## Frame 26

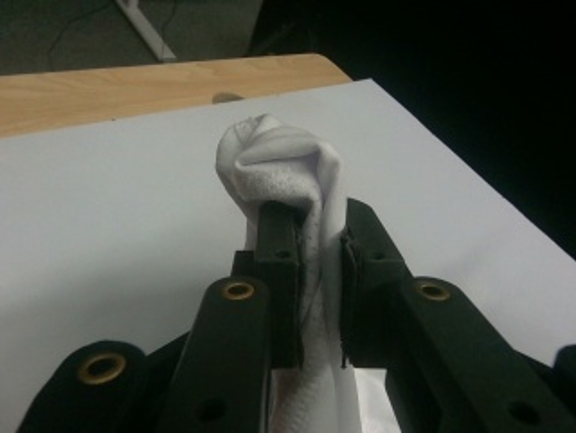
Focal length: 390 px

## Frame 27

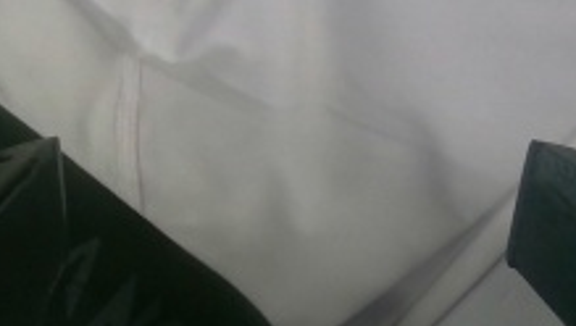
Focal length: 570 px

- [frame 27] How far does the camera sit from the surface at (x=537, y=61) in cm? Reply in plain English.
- About 15.6 centimetres from the camera.
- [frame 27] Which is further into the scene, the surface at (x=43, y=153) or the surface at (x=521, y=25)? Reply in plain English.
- I'd go with the surface at (x=521, y=25).
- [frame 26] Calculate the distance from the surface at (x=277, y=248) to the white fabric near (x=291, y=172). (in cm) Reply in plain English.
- I'd say 2.4 centimetres.
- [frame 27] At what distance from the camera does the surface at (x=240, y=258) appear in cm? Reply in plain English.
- Close to 13.1 centimetres.
